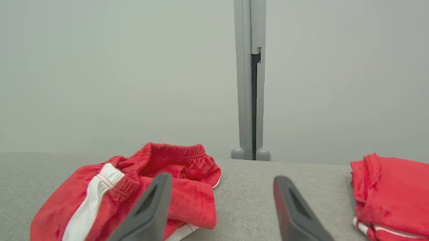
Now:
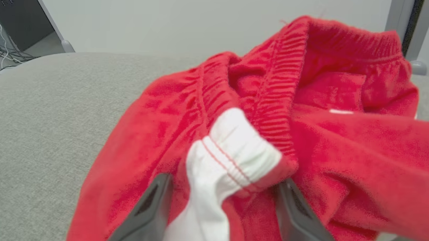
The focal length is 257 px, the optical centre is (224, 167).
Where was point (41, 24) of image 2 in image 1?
out of view
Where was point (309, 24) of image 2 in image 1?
[151, 145]
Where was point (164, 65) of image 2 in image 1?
[84, 161]
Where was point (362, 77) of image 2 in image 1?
[181, 166]
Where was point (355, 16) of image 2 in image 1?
[220, 123]
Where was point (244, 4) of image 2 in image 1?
[148, 115]
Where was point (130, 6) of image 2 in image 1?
[56, 113]
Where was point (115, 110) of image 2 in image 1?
[47, 193]
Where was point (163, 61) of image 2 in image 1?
[83, 158]
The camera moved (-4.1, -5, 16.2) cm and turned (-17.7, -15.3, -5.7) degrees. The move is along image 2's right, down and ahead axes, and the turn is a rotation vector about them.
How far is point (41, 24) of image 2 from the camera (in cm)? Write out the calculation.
Same point in image 1: out of view, so can't triangulate
Depth ≈ 178.8 cm
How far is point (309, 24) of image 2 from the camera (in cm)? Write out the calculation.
Same point in image 1: (151, 145)
Lens distortion: small
Without the rotation = (151, 145) rotated by (17.7, 15.3, 5.7) degrees = (226, 58)
Disparity in x = 226 - 309 = -83 px
Pixels from centre = 226 - 224 = 2 px
Depth = (focal length × move right - pixels from centre × move ahead) / disparity = (257 × (-4.1) - 2 × 16.2) / (-83) = (-1053.7 - 32.4) / (-83) = -1086.1 / (-83) = 13.1 cm
